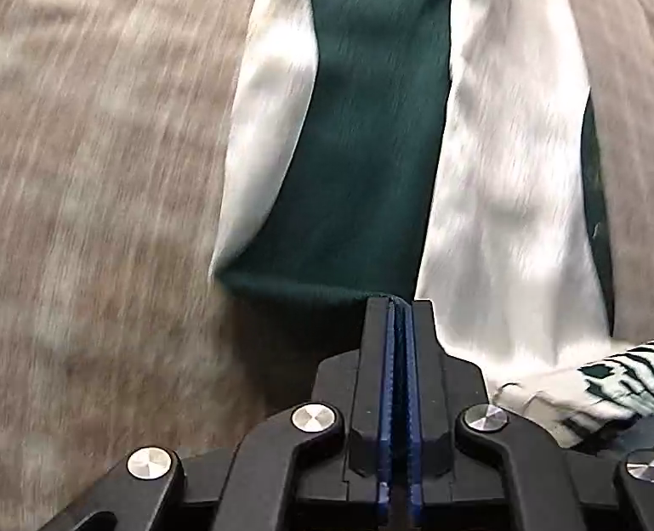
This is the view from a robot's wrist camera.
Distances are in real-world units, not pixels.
distance from the point at (650,201) to the point at (474,197) is roughly 19.5 cm
The distance between the lens and the point at (191,278) is 16.3 cm.
The photo places the point at (474,197) at a depth of 20.8 cm.
The range from the camera to the point at (650,201) is 31.3 cm.
The camera is separated from the point at (57,203) by 14.8 cm.
From where the picture was taken, the point at (382,100) is about 20.8 cm away.
The actual distance between the point at (382,100) and the point at (221,79) is close to 6.8 cm.
In camera coordinates, the point at (487,447) has a depth of 7.7 cm.
